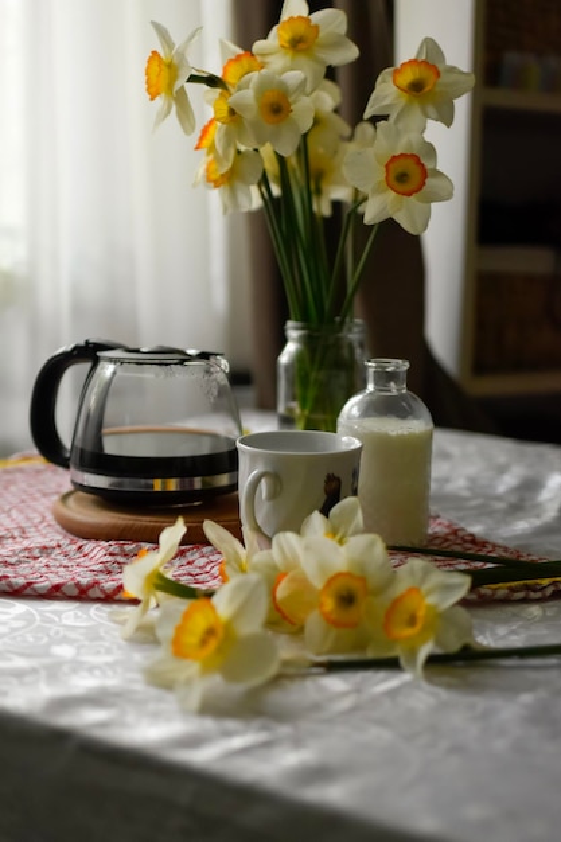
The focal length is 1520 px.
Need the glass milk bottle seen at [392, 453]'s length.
Roughly 0.15m at its longest.
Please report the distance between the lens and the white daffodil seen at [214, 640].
Roughly 0.94m from the viewpoint.
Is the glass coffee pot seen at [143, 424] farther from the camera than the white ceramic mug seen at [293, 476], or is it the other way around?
The glass coffee pot, it's more distant.
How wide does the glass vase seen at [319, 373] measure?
About 0.08m across.
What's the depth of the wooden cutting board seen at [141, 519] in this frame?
1.22m from the camera.
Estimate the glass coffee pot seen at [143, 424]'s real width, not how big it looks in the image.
Best guess: 0.18m.
